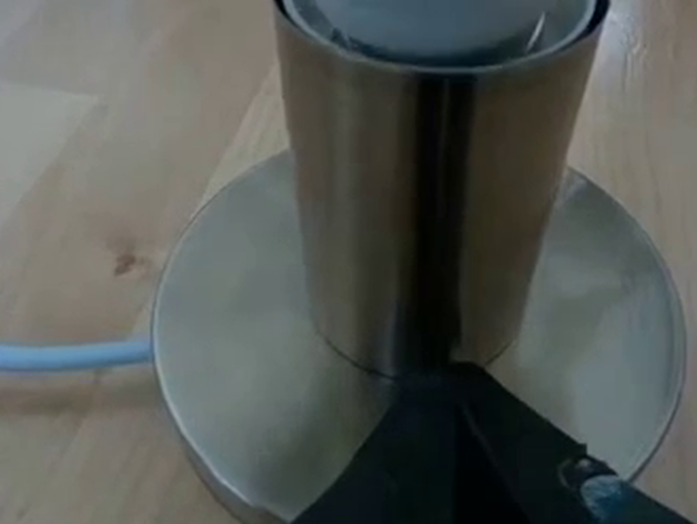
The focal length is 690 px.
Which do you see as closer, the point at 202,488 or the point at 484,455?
the point at 484,455

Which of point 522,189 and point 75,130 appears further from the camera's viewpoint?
point 75,130

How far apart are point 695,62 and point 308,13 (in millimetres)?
170

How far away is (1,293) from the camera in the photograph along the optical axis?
15.6 centimetres

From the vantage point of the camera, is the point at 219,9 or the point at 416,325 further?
the point at 219,9

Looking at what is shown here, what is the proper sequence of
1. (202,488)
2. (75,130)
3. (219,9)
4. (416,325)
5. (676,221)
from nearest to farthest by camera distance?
(416,325) < (202,488) < (676,221) < (75,130) < (219,9)

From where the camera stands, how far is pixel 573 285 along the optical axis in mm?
131

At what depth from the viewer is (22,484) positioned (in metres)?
0.13

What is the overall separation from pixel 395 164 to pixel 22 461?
0.10 meters

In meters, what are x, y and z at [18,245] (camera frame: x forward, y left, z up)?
(0.165, 0.077, 0.004)

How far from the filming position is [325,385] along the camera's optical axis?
0.12 meters

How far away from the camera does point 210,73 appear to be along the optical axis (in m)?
0.21

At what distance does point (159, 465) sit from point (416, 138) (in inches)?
3.33

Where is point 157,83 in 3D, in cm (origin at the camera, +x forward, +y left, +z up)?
(20.5, 5.5, 5.2)

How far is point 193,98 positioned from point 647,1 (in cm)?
15.2

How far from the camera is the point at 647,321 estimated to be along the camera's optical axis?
12.7 centimetres

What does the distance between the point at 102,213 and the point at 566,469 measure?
13.5 cm

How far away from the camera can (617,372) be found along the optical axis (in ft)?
0.39

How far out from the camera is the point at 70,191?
176 mm

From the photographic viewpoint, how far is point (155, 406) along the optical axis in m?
0.14

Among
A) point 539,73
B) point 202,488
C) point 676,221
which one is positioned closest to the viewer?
point 539,73

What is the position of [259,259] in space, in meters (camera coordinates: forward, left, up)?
(0.134, 0.017, 0.000)

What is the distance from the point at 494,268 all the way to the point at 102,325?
0.09 m
